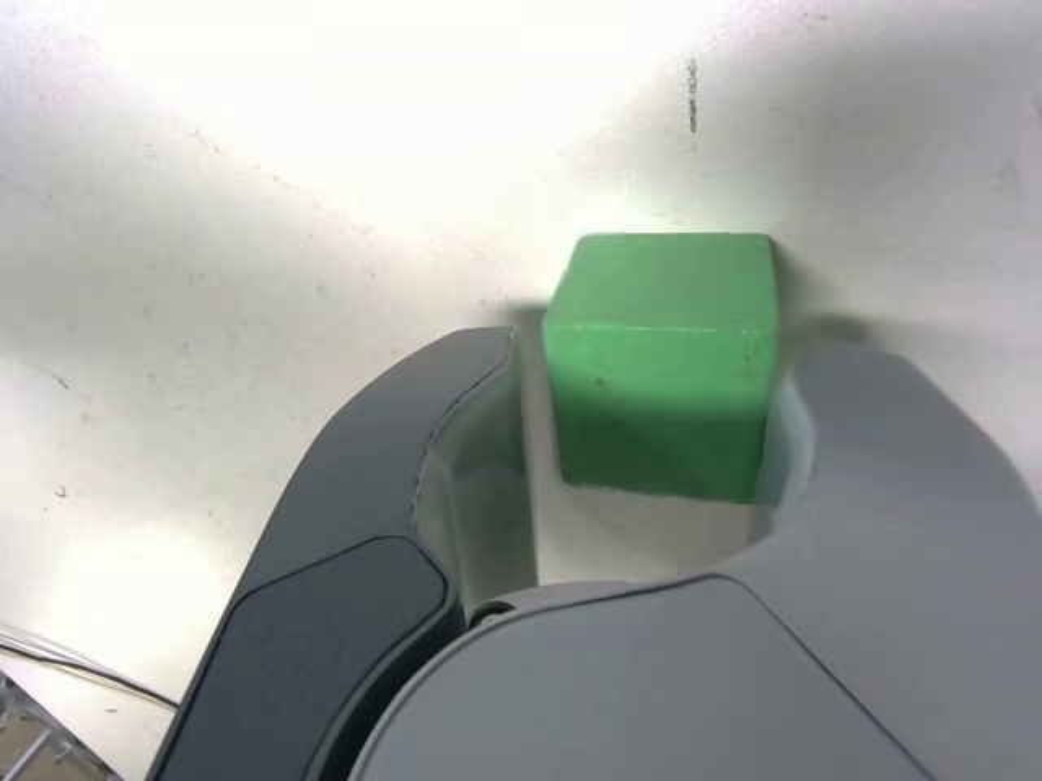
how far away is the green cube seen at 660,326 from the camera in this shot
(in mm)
103 mm.
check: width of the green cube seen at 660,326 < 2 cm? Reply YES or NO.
NO.
